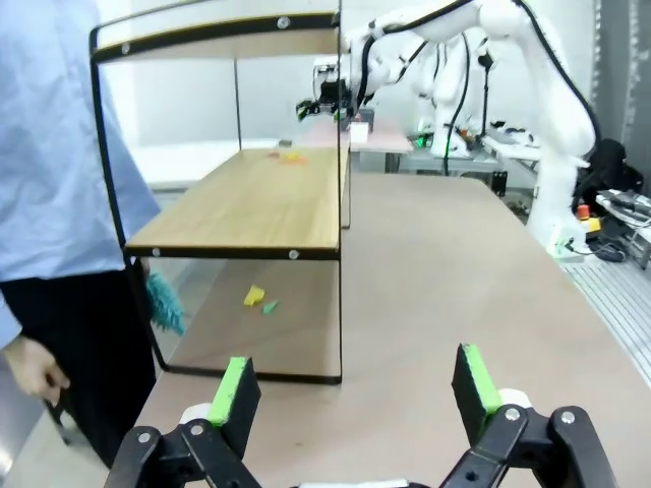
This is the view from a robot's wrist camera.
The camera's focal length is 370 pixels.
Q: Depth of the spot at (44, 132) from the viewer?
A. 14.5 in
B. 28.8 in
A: A. 14.5 in
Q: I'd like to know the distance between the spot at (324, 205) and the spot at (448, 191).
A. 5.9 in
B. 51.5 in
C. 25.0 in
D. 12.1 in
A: C. 25.0 in
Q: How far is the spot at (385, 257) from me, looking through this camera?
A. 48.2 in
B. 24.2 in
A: B. 24.2 in
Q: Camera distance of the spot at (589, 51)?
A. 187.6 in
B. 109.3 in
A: B. 109.3 in
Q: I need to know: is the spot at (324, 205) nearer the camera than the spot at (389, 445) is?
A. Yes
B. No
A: B. No
